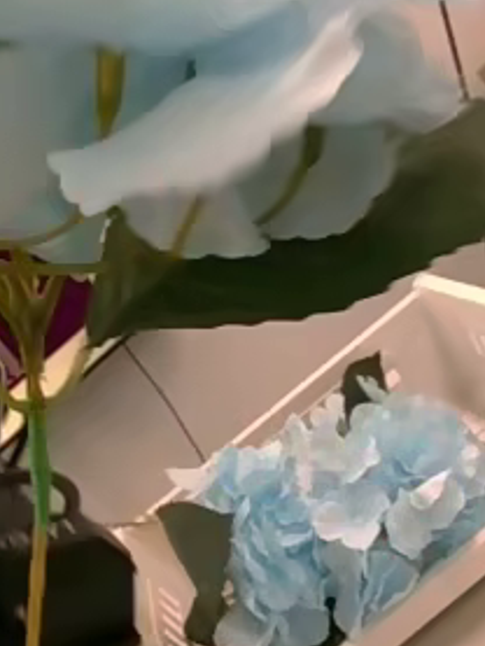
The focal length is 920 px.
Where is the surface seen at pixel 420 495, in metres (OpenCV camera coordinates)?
(0.115, 0.111, 0.579)

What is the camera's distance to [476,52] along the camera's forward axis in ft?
7.30

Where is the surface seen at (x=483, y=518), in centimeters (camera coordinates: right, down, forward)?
(16.1, 13.1, 59.4)

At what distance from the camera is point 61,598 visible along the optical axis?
0.28 m

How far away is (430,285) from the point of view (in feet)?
2.64

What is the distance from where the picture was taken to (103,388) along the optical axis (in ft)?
8.06

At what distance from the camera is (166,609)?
718 millimetres

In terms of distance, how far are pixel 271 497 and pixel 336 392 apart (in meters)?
0.15

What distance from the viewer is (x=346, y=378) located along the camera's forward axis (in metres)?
0.74

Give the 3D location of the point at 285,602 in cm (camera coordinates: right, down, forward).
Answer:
(2.9, 18.9, 60.2)

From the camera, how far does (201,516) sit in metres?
0.63

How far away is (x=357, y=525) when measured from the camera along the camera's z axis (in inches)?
23.05

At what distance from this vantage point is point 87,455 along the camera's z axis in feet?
8.12
